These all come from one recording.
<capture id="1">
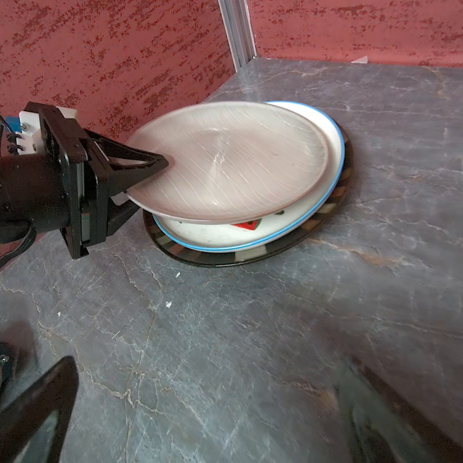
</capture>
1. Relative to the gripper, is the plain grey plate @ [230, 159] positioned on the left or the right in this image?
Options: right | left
right
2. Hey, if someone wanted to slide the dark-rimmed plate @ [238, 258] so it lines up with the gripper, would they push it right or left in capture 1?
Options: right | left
left
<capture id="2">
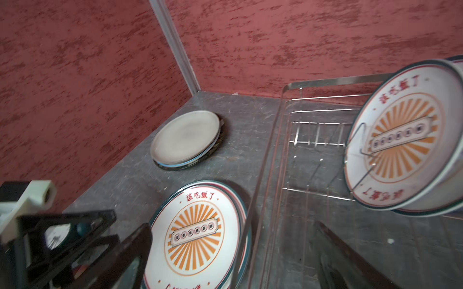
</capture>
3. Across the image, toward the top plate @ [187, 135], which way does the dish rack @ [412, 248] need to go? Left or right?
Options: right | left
left
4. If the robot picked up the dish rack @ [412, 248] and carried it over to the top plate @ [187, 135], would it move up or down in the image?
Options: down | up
up
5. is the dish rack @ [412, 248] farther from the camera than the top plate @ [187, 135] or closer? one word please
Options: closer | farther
closer
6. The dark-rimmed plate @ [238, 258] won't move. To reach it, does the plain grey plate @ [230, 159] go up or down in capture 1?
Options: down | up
down
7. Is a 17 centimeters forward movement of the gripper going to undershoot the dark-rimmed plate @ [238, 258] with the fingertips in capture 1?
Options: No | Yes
No
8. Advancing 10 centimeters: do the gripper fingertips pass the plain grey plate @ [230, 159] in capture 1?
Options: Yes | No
No
